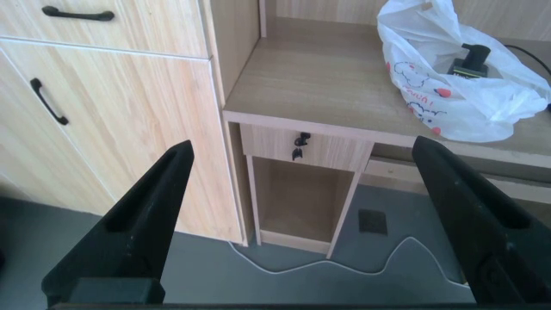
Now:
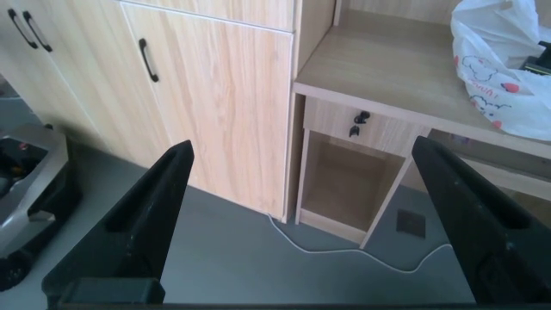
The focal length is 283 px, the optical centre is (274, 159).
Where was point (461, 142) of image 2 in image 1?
[402, 152]
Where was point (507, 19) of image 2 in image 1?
[430, 19]
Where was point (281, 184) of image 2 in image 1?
[233, 212]
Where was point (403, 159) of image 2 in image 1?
[352, 173]
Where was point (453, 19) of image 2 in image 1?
[379, 23]
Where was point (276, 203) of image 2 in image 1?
[233, 230]
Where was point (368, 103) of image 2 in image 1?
[306, 124]
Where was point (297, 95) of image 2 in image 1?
[230, 123]
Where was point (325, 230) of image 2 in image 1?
[289, 246]
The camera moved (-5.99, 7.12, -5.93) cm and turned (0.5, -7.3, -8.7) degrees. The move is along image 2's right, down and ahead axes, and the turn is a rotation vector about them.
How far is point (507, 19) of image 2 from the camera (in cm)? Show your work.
Same point in image 1: (430, 19)
Lens distortion: small
Without the rotation = (430, 19) rotated by (-0.5, 7.3, 8.7) degrees = (502, 40)
Shift in y = 40 - 19 = 21 px
Pixels from centre = 40 - 159 = -119 px
Depth = (focal length * move down - pixels from centre * move ahead) / shift = (283 * 7.12 - (-119) * (-5.93)) / 21 = (2014.96 - 705.67) / 21 = 1309.29 / 21 = 62.3 cm
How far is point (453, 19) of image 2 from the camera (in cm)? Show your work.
Same point in image 1: (379, 23)
Lens distortion: small
Without the rotation = (379, 23) rotated by (-0.5, 7.3, 8.7) degrees = (443, 39)
Shift in y = 39 - 19 = 20 px
Pixels from centre = 39 - 159 = -120 px
Depth = (focal length * move down - pixels from centre * move ahead) / shift = (283 * 7.12 - (-120) * (-5.93)) / 20 = (2014.96 - 711.6) / 20 = 1303.36 / 20 = 65.2 cm
